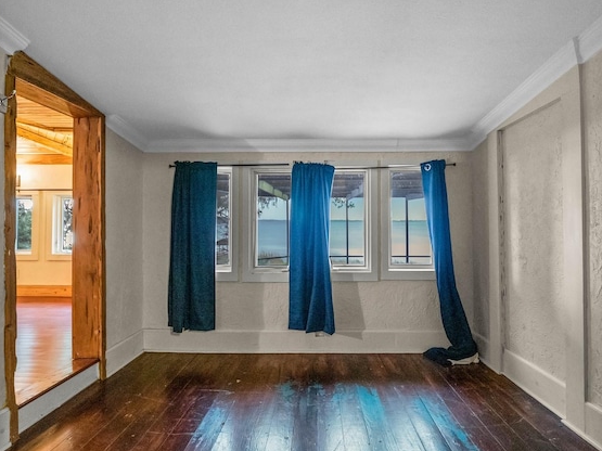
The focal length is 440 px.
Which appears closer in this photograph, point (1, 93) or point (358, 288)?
point (1, 93)

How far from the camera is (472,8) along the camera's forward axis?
2.04 m

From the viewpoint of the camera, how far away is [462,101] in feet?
11.3

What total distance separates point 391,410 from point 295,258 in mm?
1921

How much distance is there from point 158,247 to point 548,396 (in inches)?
155

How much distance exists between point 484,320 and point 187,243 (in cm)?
316

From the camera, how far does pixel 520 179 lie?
11.8 feet

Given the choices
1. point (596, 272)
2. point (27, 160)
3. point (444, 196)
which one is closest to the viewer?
point (596, 272)

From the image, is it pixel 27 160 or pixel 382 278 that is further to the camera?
pixel 27 160

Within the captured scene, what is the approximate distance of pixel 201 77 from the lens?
2965 mm

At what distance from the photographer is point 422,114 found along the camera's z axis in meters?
3.79

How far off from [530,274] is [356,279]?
1853 millimetres

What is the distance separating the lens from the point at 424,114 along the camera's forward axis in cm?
379

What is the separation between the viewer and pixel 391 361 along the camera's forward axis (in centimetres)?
442

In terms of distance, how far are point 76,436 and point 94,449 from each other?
26 cm

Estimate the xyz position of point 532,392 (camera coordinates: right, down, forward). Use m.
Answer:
(1.78, 1.29, 3.36)

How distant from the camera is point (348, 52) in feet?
8.32

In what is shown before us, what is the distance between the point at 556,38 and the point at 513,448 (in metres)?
2.37

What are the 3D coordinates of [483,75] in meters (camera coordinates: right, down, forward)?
(1.24, -1.02, 2.91)

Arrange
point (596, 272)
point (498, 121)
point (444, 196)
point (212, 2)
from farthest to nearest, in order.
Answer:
point (444, 196) → point (498, 121) → point (596, 272) → point (212, 2)

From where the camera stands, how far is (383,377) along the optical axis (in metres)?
3.91

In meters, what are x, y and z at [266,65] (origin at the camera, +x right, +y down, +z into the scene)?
(-0.22, -1.01, 2.76)

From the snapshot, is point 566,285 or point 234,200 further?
point 234,200
